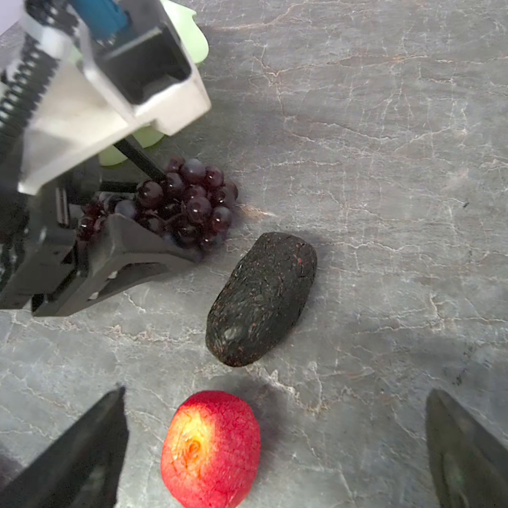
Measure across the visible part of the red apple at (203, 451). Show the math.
Real span: about 4.9 cm
Edges: (166, 437), (257, 471)
Span in pixels = sqrt((257 - 166)^2 + (471 - 437)^2) = 97 px
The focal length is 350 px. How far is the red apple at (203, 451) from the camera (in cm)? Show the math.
Distance from the camera = focal length * real span / span in pixels = 350 * 4.9 / 97 = 17.7 cm
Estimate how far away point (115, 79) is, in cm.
13.9
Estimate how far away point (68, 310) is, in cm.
18.9
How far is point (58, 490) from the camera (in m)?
0.07
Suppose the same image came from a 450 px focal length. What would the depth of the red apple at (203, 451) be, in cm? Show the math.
Distance from the camera = focal length * real span / span in pixels = 450 * 4.9 / 97 = 22.7 cm
